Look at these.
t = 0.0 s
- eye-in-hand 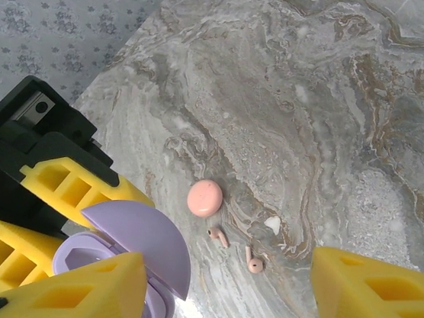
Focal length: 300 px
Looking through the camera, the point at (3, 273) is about 11.3 centimetres away.
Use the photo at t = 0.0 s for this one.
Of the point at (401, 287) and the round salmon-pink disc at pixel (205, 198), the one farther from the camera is the round salmon-pink disc at pixel (205, 198).
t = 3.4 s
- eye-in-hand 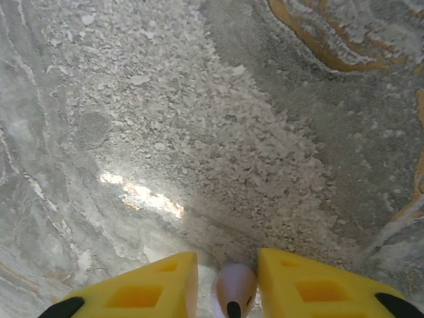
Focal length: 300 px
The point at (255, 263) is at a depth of 9.4 centimetres.
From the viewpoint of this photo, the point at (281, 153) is 8.1 centimetres away.
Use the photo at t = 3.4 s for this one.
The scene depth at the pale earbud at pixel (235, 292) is 8.6 centimetres.
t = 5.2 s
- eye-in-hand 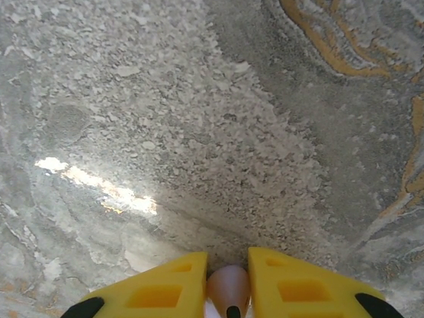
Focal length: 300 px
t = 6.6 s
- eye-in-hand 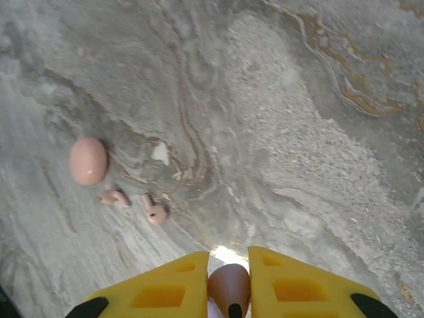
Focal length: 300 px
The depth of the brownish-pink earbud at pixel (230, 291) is 8.5 centimetres.
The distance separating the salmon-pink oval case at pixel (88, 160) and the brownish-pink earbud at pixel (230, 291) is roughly 24.6 centimetres.
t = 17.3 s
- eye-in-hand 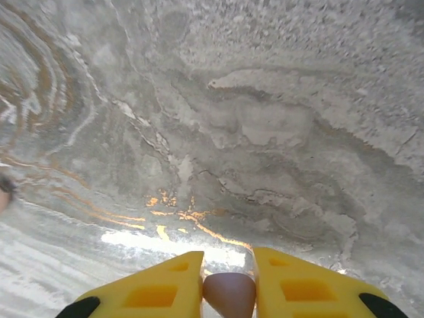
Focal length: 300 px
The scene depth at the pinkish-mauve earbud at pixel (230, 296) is 8.5 centimetres.
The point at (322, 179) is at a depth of 10.4 centimetres.
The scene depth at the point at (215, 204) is 11.4 centimetres.
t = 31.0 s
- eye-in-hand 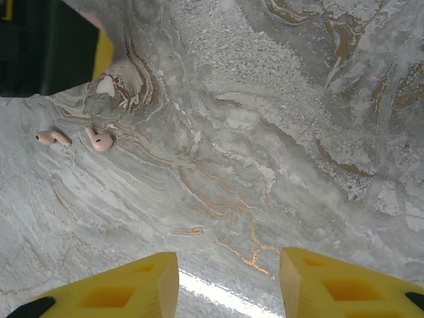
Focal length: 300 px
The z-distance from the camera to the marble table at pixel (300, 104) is 19.7 centimetres.
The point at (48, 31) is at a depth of 16.7 centimetres.
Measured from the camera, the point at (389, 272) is 16.9 centimetres away.
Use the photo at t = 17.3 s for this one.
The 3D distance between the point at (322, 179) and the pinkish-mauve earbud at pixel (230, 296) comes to 5.0 centimetres.
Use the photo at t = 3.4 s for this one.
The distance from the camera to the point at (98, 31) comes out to 8.6 centimetres.
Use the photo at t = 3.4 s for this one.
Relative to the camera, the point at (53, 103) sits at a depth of 9.7 centimetres.
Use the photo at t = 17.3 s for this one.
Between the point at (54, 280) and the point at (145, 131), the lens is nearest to the point at (145, 131).
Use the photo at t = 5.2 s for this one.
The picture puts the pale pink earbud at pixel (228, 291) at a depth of 8.6 centimetres.
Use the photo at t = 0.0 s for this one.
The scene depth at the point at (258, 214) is 36.3 centimetres.
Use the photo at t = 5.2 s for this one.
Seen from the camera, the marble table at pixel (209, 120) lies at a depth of 7.9 centimetres.
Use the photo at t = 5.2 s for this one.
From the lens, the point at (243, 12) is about 6.9 centimetres away.
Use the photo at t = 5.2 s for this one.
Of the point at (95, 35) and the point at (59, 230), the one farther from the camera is the point at (59, 230).
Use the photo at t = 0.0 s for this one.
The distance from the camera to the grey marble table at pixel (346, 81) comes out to 36.8 centimetres.
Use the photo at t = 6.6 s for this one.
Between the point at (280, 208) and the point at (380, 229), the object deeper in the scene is the point at (280, 208).
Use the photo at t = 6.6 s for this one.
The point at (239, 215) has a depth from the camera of 21.0 centimetres.
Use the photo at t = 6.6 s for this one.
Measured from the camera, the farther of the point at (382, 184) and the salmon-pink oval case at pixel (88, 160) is the salmon-pink oval case at pixel (88, 160).
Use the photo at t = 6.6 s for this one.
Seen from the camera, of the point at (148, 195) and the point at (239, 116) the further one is the point at (148, 195).
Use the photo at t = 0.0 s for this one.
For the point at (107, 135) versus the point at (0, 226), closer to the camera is the point at (0, 226).
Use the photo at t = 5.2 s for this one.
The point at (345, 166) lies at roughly 7.9 centimetres from the camera.
